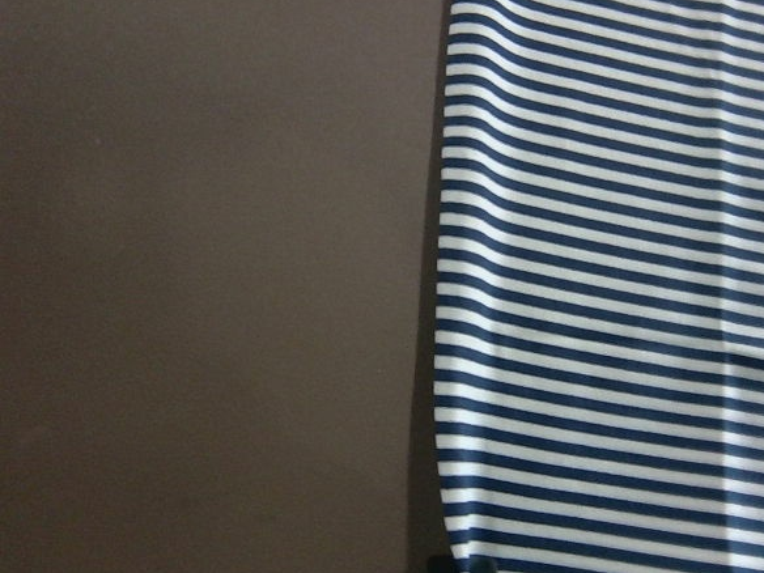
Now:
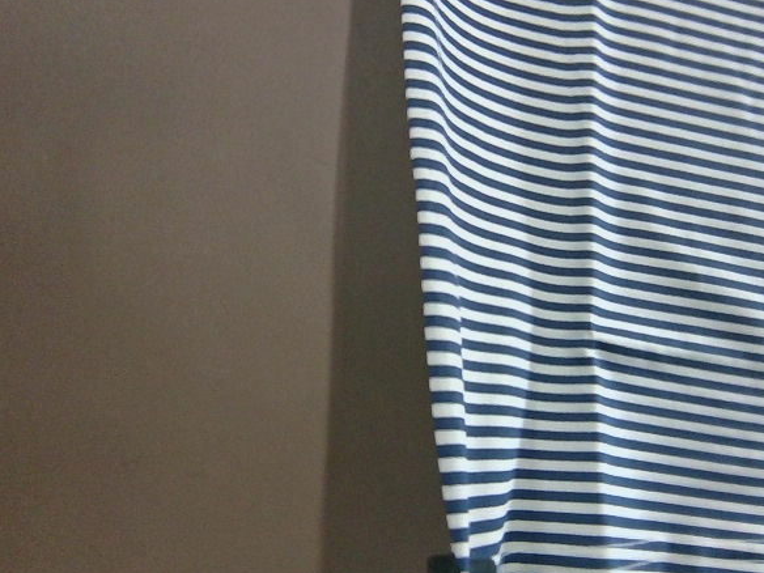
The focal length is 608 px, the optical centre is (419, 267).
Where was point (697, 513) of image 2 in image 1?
out of view
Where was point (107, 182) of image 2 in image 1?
[153, 175]
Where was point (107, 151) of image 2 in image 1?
[154, 135]
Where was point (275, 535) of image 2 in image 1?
out of view
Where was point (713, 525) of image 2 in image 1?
out of view
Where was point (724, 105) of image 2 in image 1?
out of view
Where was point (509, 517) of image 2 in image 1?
out of view
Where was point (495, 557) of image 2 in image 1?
out of view
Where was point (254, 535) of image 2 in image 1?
out of view
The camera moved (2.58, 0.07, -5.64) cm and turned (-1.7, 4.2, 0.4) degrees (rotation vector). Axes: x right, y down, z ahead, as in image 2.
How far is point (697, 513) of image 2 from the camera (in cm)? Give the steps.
In image 1: out of view, so can't triangulate
Depth ≈ 23.3 cm
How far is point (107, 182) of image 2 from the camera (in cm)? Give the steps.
In image 1: (153, 175)
Lens distortion: small
With the camera's turn undone = (153, 175) rotated by (1.7, -4.2, -0.4) degrees = (96, 155)
Disparity in y = 155 - 182 = -27 px
Pixels from centre = 155 - 267 = -112 px
Depth = (focal length * move down - pixels from centre * move ahead) / disparity = (608 * 0.07 - (-112) * (-5.64)) / (-27) = (42.56 - 631.68) / (-27) = -589.12 / (-27) = 21.8 cm
